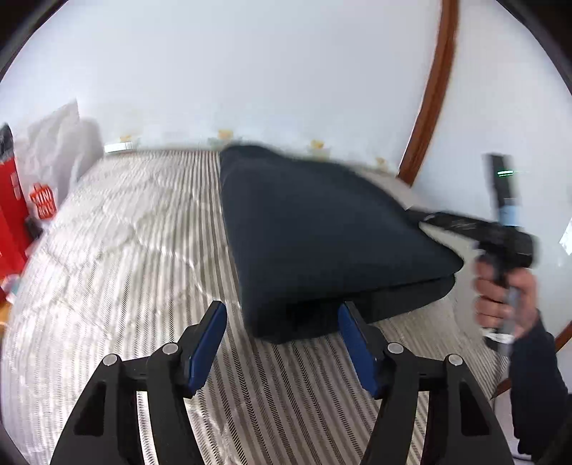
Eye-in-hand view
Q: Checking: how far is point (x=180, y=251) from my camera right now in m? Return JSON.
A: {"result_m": 0.232}
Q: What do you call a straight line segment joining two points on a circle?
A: A chord
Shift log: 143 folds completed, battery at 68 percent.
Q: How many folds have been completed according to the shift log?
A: 143 folds
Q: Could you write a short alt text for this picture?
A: A dark piece of fabric lies loosely folded on a striped surface while a hand holds another gripper at the right.
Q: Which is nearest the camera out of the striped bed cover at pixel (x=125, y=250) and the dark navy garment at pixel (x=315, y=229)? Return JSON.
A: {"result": "dark navy garment"}
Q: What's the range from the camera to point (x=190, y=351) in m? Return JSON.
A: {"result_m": 0.072}
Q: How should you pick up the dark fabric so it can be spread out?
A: Pinch an edge or corner and lift gently.
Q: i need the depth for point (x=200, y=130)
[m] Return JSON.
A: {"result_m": 0.452}
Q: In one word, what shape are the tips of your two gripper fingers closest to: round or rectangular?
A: Rectangular
